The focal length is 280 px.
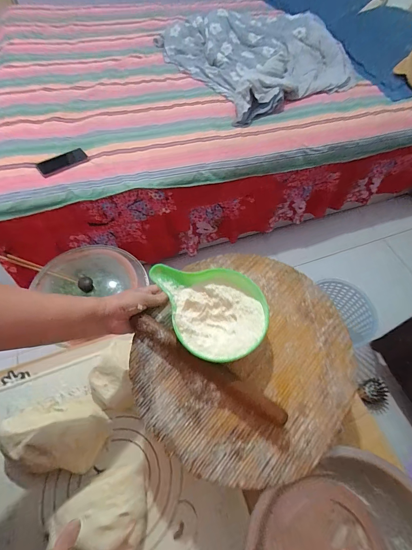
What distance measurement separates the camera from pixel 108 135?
1.106 meters

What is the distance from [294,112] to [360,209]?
746mm

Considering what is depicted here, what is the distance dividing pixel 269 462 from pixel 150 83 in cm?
150.0

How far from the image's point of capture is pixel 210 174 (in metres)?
1.050

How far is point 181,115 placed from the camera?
1.175m

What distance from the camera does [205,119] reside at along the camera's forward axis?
1139 millimetres

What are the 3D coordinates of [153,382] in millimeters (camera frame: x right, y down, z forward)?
(-81, 170, 452)

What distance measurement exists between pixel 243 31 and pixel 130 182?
1092 millimetres

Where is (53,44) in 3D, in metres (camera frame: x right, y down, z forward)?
(-0.799, -1.212, 1.543)

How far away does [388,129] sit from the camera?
1162mm

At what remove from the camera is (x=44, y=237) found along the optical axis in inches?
42.01

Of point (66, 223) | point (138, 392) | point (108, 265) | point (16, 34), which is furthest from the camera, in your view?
point (16, 34)

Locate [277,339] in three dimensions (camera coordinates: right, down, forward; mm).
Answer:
(124, 109, 474)

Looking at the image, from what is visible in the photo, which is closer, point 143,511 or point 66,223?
point 143,511

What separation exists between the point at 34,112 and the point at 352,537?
159.4 cm

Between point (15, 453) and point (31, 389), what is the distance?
0.448 feet

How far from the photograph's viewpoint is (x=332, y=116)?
1157mm

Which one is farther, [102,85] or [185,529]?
[102,85]

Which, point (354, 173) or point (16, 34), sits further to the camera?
point (16, 34)

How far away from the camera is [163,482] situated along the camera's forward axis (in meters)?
0.503

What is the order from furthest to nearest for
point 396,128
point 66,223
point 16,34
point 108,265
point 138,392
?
point 16,34 > point 396,128 > point 66,223 > point 108,265 > point 138,392

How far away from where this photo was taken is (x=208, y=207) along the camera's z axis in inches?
45.72

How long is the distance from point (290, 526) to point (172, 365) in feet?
1.117
